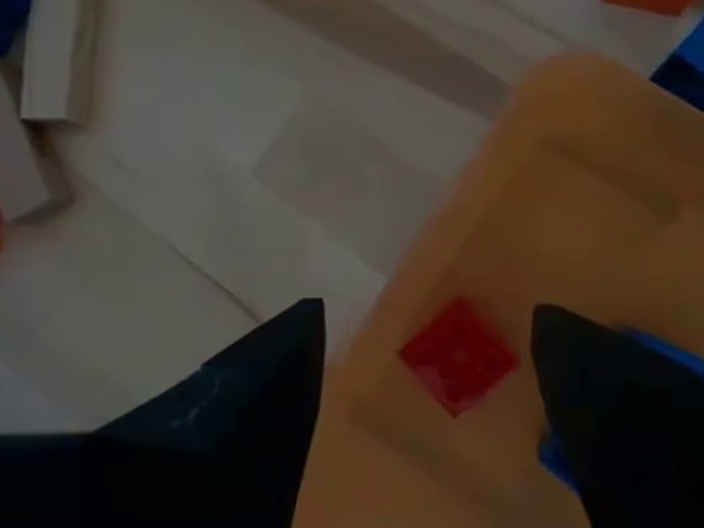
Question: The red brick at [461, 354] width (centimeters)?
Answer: roughly 3.4 centimeters

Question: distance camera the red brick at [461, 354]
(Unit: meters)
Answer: 0.203 meters from the camera.

